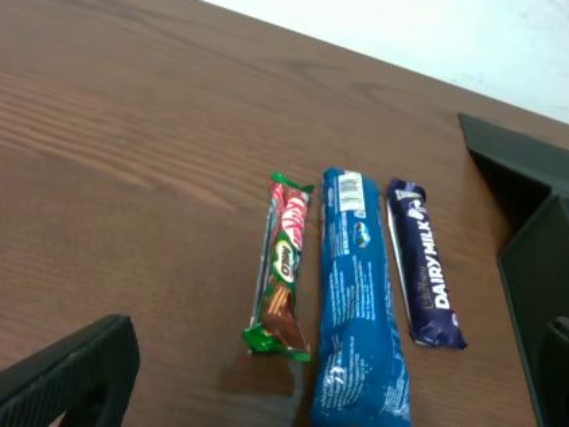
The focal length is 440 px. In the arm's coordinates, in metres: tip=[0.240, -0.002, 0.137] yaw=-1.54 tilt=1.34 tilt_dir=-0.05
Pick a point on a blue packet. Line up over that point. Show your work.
Blue packet: pixel (362, 381)
Going straight down, the gripper lands: below the picture
Error right in the picture ≈ 0.053 m
Error up in the picture ≈ 0.049 m
Picture right, in the arm's axes = (cos(yaw), sin(yaw)) = (cos(-1.54), sin(-1.54)) = (0.031, -1.000)
Picture up, in the arm's axes = (-sin(yaw), cos(yaw)) = (1.000, 0.031)
Move = error right × picture right + error up × picture up = 0.053 × (0.031, -1.000) + 0.049 × (1.000, 0.031) = (0.051, -0.051) m
Target = tip + move = (0.240, -0.002) + (0.051, -0.051) = (0.291, -0.053) m
Distance to move = √(0.051² + (-0.051)²) = 0.072 m
Already lined up (within 0.02 m)? 0.072 ≥ 0.02, so no
